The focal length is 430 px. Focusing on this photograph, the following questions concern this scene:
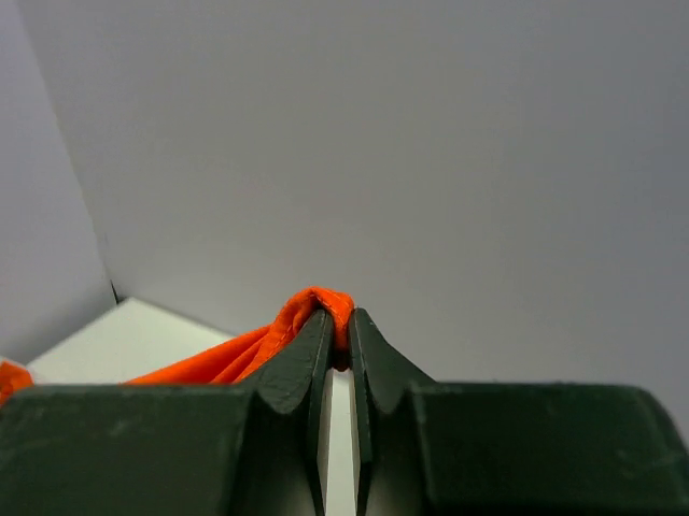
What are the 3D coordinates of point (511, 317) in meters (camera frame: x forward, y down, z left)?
(0.611, 0.089, -0.246)

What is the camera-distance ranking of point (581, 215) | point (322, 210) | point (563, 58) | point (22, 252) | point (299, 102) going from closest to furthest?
point (563, 58)
point (581, 215)
point (299, 102)
point (322, 210)
point (22, 252)

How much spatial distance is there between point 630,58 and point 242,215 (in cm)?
57.1

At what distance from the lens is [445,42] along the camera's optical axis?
0.456 m

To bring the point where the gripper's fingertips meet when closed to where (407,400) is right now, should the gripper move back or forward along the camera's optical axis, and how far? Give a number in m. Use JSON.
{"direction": "back", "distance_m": 0.116}

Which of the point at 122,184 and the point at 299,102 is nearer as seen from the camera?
the point at 299,102

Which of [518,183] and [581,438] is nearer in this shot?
[581,438]

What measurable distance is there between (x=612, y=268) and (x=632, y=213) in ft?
0.248

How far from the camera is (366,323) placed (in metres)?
0.121

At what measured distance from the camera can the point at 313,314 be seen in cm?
13.0

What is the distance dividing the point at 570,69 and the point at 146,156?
671mm

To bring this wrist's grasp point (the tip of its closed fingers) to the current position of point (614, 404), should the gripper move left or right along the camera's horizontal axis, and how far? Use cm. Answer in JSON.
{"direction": "right", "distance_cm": 2.4}

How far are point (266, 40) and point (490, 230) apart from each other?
0.379m

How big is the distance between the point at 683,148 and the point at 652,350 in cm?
27.2

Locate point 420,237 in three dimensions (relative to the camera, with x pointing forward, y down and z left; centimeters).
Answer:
(60.3, -2.8, -11.1)

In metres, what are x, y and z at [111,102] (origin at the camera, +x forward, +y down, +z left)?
(0.721, -0.265, 0.397)

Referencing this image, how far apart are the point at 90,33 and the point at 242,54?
289mm

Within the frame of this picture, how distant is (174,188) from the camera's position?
2.536 ft

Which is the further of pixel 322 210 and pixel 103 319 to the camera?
pixel 103 319

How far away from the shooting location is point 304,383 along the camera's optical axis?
0.079 m

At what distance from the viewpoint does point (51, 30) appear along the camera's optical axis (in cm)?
69.3

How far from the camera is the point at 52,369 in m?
0.800

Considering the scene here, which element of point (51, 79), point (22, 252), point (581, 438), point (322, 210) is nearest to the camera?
point (581, 438)

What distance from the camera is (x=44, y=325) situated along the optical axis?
3.038ft

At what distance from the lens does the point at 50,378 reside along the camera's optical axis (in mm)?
780

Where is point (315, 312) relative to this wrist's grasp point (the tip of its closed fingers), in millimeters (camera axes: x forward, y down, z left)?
(-15, -1, 5)

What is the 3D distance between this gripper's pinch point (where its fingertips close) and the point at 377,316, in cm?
58.7
